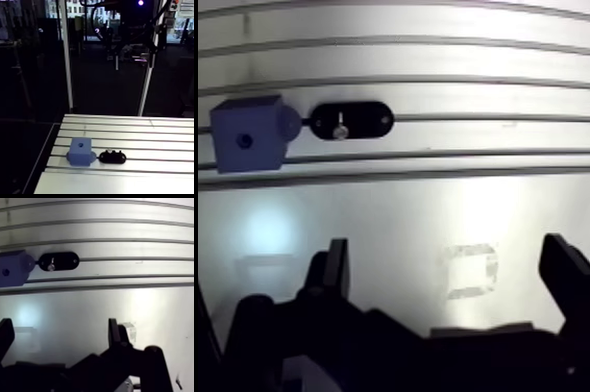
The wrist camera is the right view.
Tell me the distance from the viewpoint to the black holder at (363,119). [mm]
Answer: 487
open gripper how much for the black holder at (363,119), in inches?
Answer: 1.7
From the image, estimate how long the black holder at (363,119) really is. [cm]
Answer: 11.1
